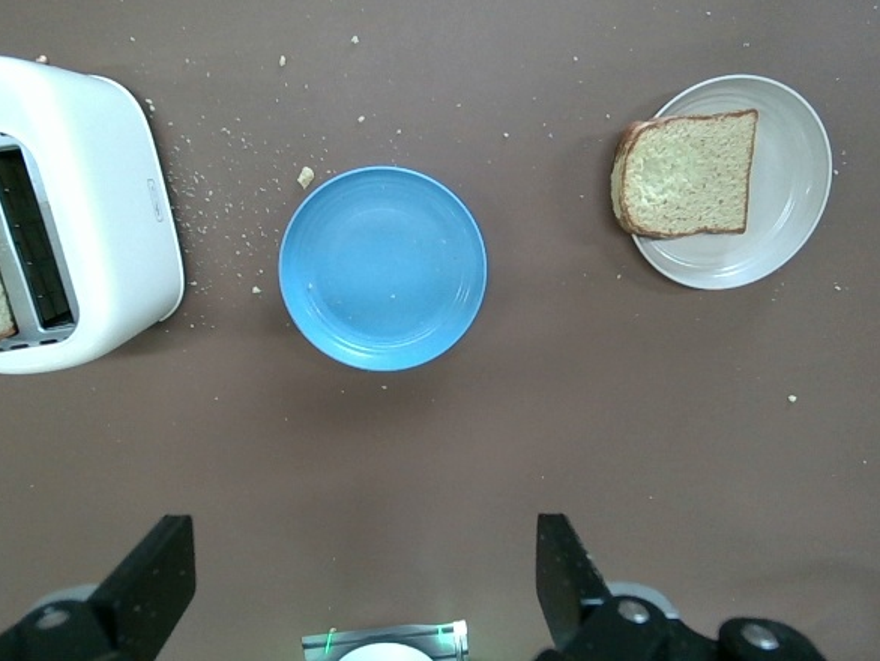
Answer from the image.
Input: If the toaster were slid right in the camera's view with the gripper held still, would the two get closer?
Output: yes
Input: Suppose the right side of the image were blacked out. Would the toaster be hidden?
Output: no
